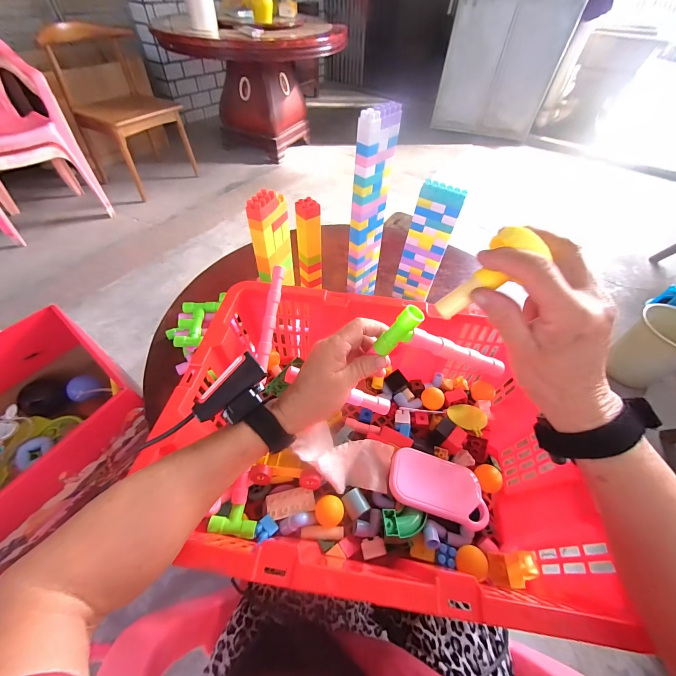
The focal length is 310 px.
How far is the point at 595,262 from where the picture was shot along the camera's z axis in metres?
1.744

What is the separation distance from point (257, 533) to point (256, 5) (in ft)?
7.557

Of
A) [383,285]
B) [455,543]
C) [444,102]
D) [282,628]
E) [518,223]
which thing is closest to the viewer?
[282,628]

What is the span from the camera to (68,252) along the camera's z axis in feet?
5.098

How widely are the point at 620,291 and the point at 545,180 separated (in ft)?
2.877

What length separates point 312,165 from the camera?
2180 mm

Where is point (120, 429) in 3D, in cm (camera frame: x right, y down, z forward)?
(-35.7, 15.0, 50.6)

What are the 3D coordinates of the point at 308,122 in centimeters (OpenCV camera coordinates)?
(-21.7, -157.3, 225.3)

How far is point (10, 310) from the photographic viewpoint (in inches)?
48.84

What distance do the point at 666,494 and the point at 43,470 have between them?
2.207ft

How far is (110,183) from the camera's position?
192.0cm

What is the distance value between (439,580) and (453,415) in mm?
251

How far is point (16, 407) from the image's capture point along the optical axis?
0.549 m

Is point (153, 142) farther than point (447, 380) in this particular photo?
Yes

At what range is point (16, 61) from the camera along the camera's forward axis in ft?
4.240

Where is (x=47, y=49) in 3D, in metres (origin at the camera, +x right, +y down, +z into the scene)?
(-1.294, -1.285, 1.378)

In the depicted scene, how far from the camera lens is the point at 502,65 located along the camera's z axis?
2048 mm

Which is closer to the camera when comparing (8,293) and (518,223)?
(8,293)

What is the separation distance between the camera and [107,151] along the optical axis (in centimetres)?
183.2

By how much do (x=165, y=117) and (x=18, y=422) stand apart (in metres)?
1.731

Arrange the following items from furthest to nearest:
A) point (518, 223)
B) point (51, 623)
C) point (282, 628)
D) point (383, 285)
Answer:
point (518, 223), point (383, 285), point (282, 628), point (51, 623)

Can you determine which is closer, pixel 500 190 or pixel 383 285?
pixel 383 285

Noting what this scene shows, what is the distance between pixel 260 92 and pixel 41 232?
1418 millimetres
